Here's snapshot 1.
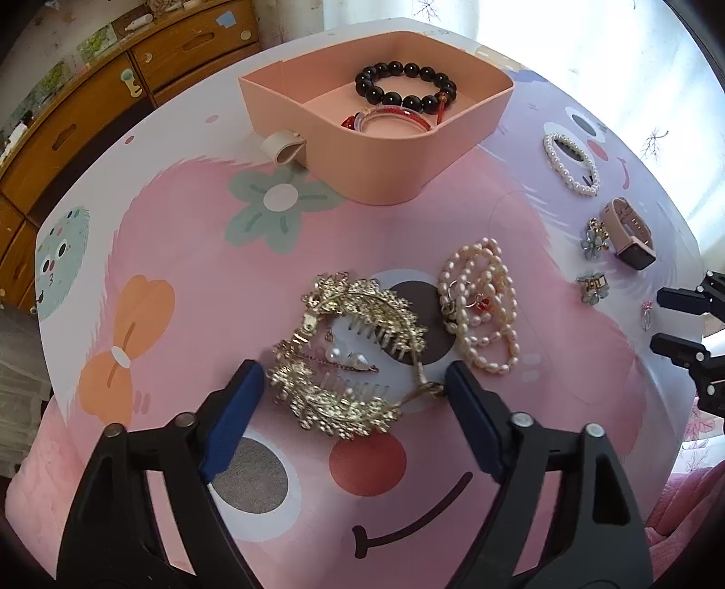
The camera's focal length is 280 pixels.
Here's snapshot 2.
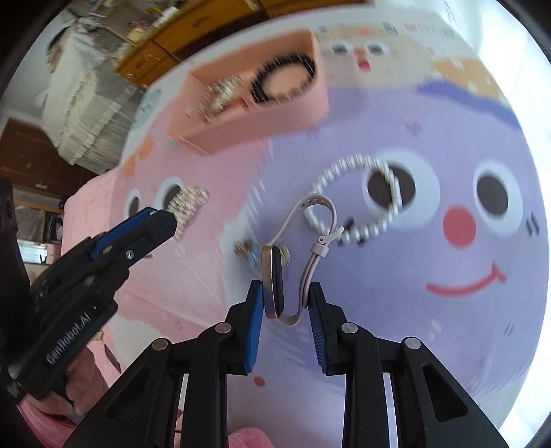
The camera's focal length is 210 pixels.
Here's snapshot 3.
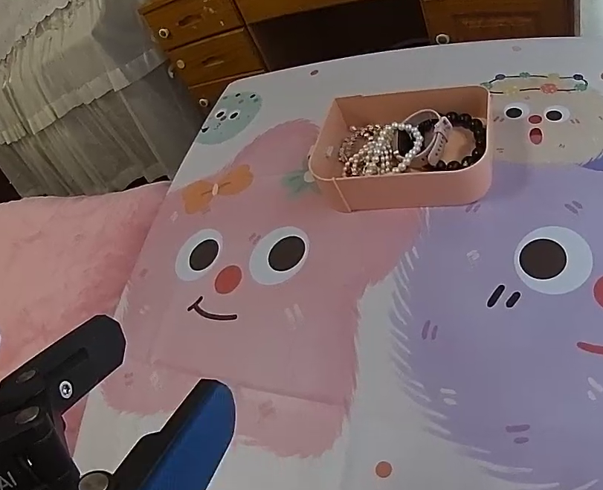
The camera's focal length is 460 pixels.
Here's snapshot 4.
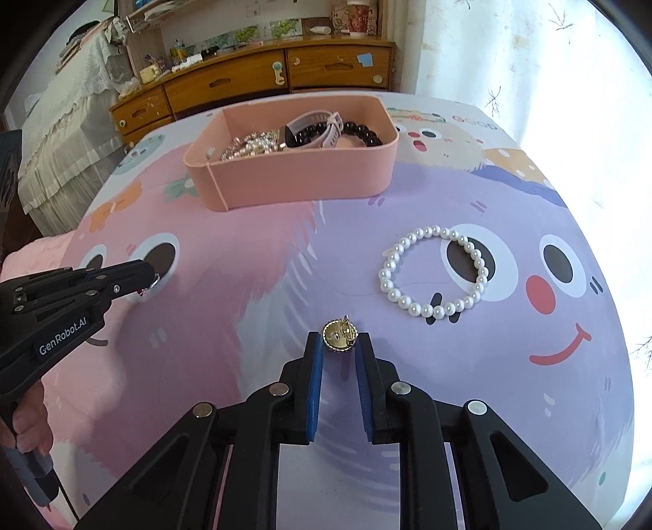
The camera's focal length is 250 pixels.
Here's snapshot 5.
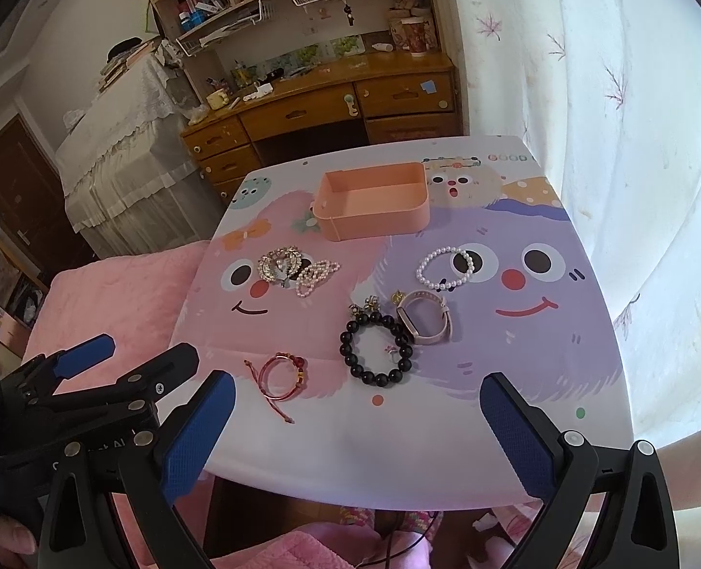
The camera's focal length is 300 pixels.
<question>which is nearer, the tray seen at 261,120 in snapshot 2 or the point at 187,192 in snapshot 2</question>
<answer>tray seen at 261,120 in snapshot 2</answer>
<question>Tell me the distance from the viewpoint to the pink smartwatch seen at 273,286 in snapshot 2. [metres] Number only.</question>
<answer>0.118</answer>
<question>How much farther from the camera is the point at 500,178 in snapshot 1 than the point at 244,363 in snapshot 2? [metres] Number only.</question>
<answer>0.101</answer>
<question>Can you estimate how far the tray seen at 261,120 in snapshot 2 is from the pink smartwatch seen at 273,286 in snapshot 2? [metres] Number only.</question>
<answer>0.141</answer>
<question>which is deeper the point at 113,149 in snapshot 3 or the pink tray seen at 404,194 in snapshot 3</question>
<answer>point at 113,149 in snapshot 3</answer>
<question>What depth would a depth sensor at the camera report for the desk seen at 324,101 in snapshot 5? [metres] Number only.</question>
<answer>0.950</answer>
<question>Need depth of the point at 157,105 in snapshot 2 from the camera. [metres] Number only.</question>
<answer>0.313</answer>
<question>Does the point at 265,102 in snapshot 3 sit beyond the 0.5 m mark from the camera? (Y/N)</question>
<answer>Y</answer>
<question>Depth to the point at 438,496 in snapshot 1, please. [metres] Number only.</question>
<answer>0.099</answer>
